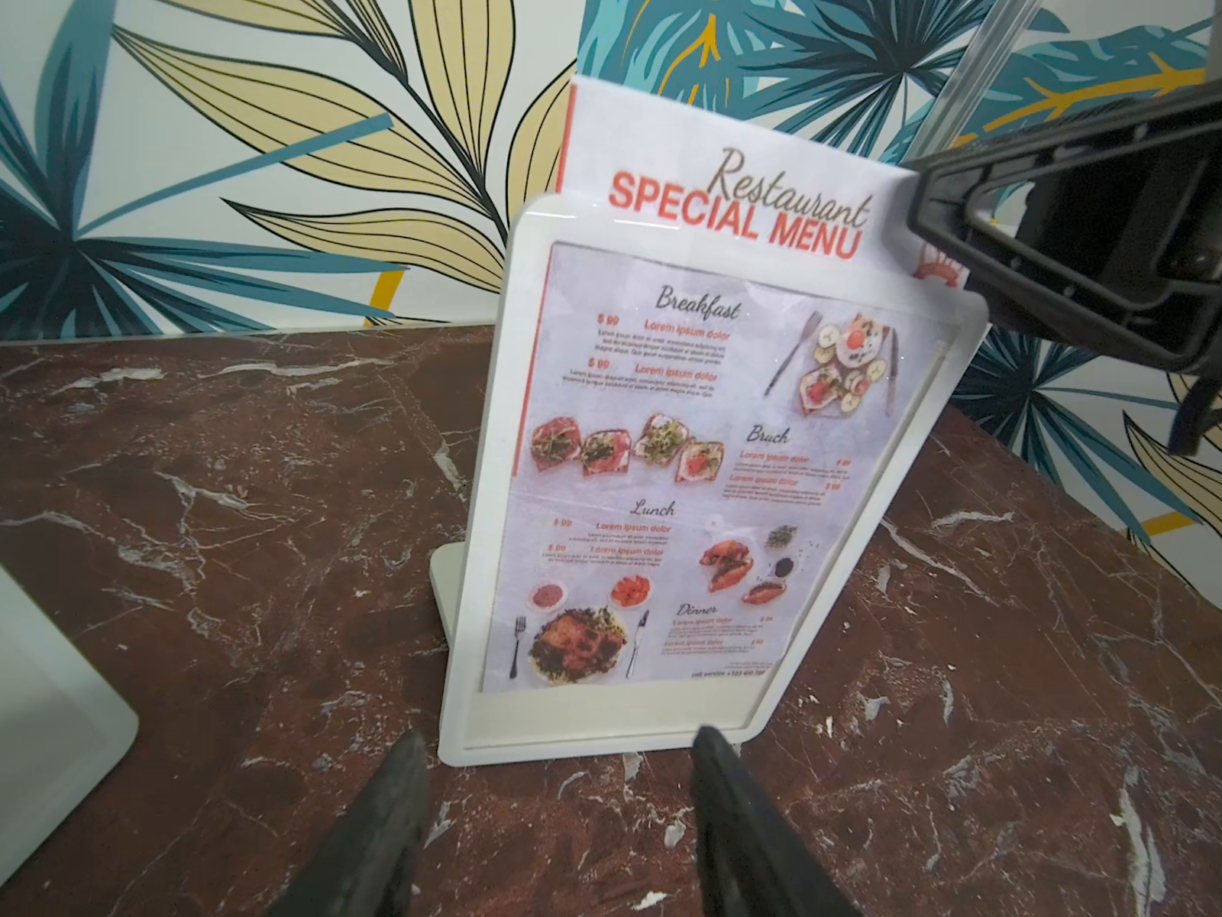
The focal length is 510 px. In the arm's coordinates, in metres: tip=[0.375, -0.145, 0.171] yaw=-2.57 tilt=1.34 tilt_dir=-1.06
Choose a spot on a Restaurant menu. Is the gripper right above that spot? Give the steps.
Restaurant menu: pixel (719, 406)
Going straight down, the gripper lands: below the picture
Gap right in the picture ≈ 0.050 m
Gap up in the picture ≈ 0.098 m
Picture right, in the arm's axes = (cos(yaw), sin(yaw)) = (cos(-2.57), sin(-2.57)) = (-0.841, -0.541)
Picture up, in the arm's axes = (-sin(yaw), cos(yaw)) = (0.541, -0.841)
Move = gap right × picture right + gap up × picture up = 0.050 × (-0.841, -0.541) + 0.098 × (0.541, -0.841) = (0.011, -0.109) m
New position = tip + move = (0.375, -0.145) + (0.011, -0.109) = (0.386, -0.254) m
Distance to move = √(0.011² + (-0.109)²) = 0.110 m
Lined up (within 0.02 m)? 0.110 ≥ 0.02, so no
